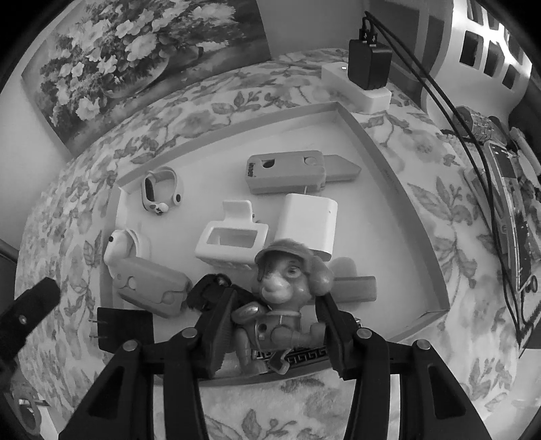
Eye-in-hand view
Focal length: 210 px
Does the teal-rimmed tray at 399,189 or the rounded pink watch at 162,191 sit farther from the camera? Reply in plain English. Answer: The rounded pink watch, by depth.
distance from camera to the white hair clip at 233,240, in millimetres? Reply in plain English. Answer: It's 157 mm away.
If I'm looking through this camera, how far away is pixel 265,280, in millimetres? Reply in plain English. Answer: 104 mm or so.
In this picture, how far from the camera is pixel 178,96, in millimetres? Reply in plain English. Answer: Somewhere near 316 mm.
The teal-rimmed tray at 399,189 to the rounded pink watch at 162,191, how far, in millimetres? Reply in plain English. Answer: Just about 246 mm.
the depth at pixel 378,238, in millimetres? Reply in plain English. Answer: 158 mm or so.
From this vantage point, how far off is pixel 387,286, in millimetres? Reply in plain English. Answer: Approximately 144 mm.
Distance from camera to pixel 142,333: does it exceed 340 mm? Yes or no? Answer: no
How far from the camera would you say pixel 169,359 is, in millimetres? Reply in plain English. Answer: Close to 60 mm.
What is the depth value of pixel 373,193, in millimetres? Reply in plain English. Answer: It's about 173 mm away.
